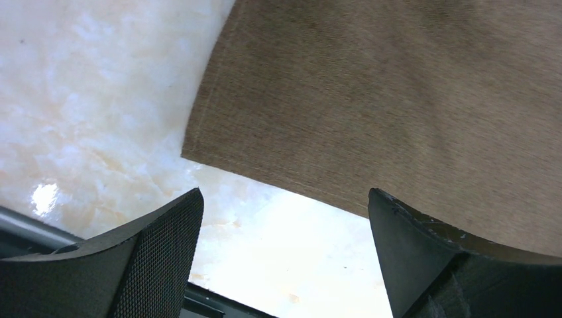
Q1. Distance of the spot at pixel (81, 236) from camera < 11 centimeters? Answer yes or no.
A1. No

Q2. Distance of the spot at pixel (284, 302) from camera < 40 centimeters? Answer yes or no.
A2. Yes

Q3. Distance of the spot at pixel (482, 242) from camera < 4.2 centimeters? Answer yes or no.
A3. No

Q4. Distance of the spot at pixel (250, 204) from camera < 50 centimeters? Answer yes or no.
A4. Yes

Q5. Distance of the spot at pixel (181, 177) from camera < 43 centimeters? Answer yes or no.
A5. Yes

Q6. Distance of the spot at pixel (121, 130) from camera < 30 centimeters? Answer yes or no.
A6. Yes

